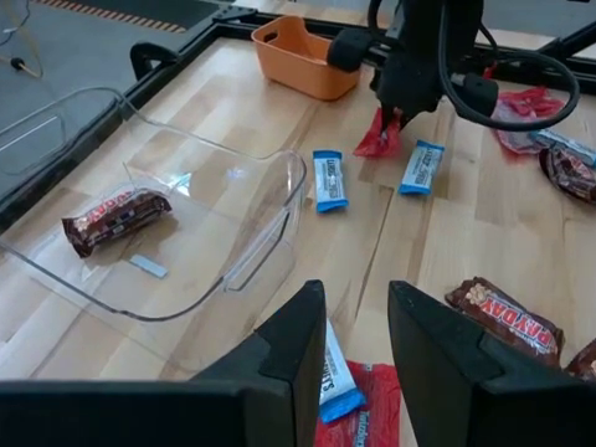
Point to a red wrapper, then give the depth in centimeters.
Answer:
[369,416], 27.9 centimeters

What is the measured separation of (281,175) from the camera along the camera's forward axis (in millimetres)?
460

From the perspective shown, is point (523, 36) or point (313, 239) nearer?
point (313, 239)

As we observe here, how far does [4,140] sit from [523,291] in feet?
1.535

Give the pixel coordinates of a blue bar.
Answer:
(337,385)

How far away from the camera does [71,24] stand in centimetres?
295.5

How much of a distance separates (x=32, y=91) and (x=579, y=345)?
2832 millimetres

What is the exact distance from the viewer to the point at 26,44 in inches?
109.14

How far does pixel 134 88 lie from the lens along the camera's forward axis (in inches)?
22.14

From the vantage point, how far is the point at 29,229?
0.420 meters

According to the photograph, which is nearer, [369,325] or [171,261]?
[369,325]

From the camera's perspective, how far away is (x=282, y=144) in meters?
0.498

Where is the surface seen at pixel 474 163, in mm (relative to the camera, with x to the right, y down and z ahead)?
(209, -71, 462)

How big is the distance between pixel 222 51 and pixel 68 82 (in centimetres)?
220.6

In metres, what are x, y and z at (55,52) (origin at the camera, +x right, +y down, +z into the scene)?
(-1.562, -1.101, 2.679)

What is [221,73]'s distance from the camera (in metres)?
0.616

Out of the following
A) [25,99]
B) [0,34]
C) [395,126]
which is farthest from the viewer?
[0,34]

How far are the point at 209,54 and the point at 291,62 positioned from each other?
18.8cm

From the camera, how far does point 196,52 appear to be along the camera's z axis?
65.3 cm
